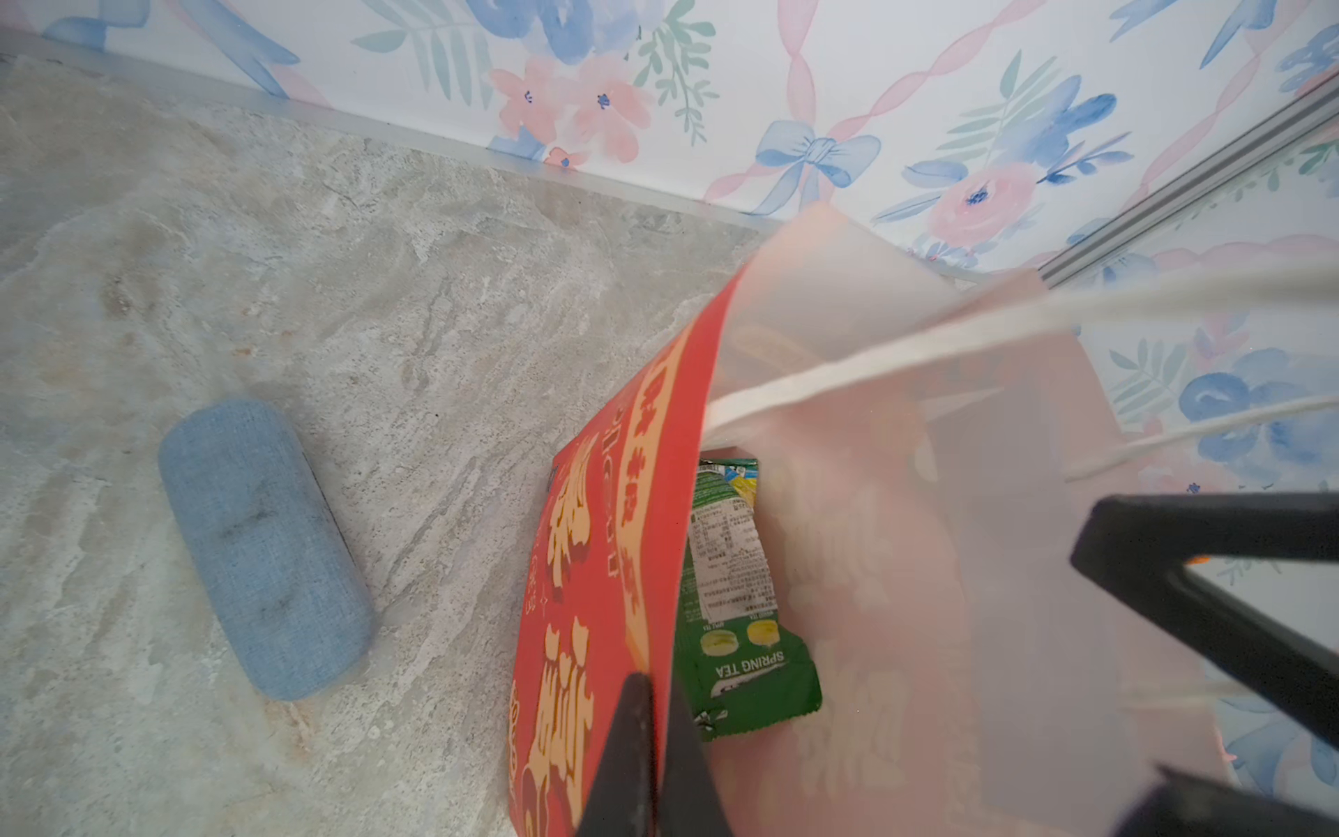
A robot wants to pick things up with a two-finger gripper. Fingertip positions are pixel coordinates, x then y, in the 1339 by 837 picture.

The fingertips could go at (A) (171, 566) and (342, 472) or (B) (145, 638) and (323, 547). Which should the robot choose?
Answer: A

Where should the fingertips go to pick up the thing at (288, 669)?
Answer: [[186, 588], [356, 510]]

